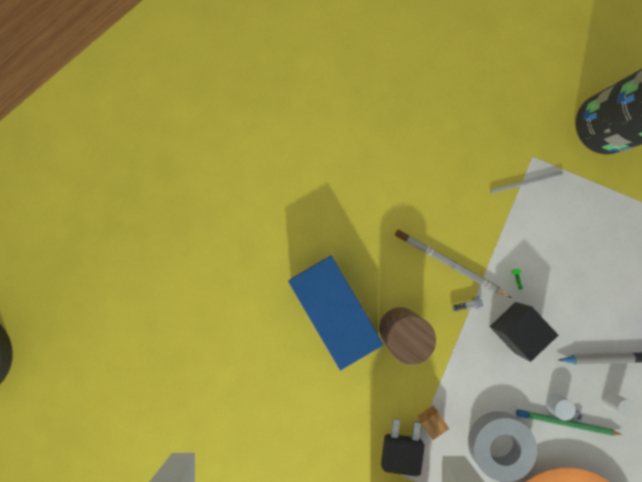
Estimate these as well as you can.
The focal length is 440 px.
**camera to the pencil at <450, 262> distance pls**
Approximately 0.458 meters.

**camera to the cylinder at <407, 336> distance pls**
Approximately 0.404 meters.

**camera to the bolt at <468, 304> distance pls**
Approximately 0.455 meters.

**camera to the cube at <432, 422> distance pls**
Approximately 0.442 meters.

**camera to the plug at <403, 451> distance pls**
Approximately 0.443 meters.

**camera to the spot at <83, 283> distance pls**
Approximately 0.465 meters.

